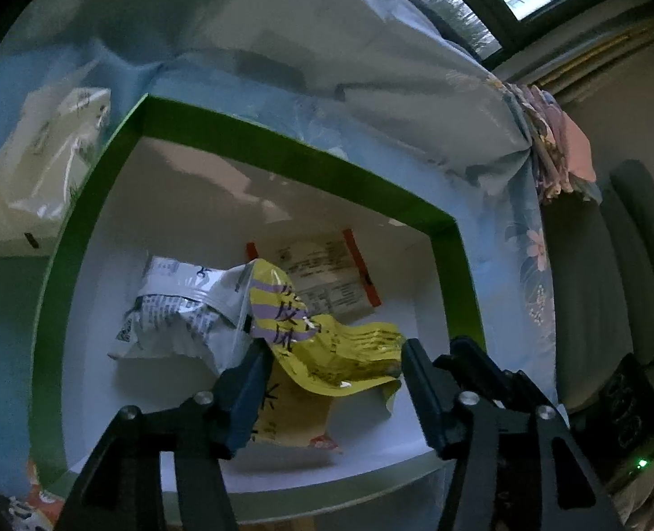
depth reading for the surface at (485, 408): 7 cm
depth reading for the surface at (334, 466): 15 cm
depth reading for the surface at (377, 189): 20 cm
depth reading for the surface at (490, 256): 41 cm
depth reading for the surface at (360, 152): 32 cm
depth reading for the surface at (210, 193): 17 cm
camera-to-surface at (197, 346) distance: 11 cm
